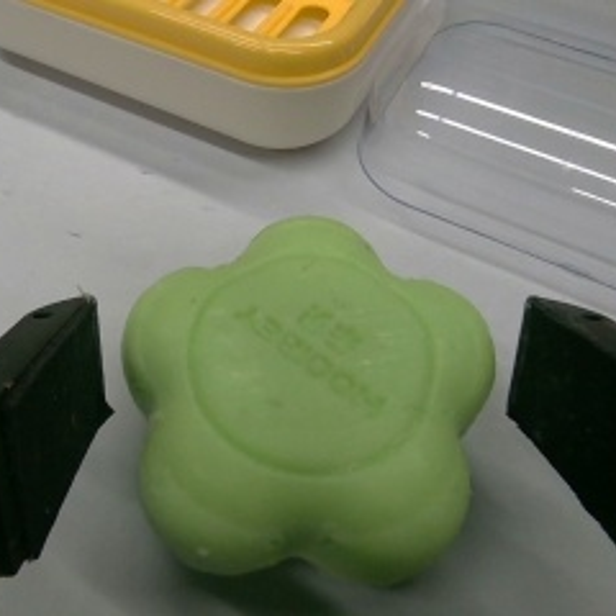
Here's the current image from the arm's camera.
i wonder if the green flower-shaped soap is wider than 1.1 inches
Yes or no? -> Yes.
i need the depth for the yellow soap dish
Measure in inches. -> 5.3
